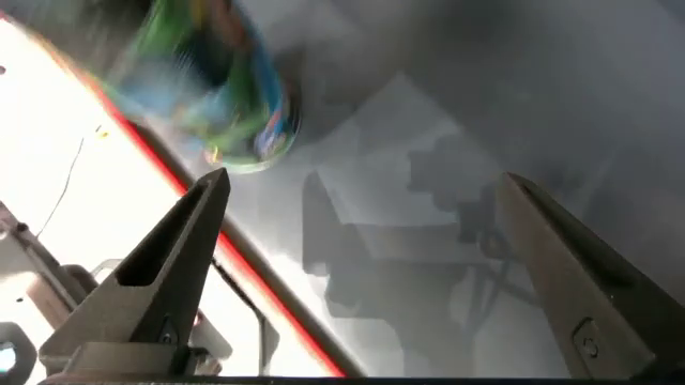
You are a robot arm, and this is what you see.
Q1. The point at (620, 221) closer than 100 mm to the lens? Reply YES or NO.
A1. NO.

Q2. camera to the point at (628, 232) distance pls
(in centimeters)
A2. Depth: 21.6 cm.

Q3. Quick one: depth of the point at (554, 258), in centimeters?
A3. About 9.0 cm.

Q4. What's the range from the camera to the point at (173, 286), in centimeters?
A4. Looks like 7.9 cm.

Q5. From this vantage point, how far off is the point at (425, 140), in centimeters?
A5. The camera is 22.8 cm from the point at (425, 140).

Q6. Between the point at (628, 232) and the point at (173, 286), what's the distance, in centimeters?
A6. Approximately 25.7 cm.

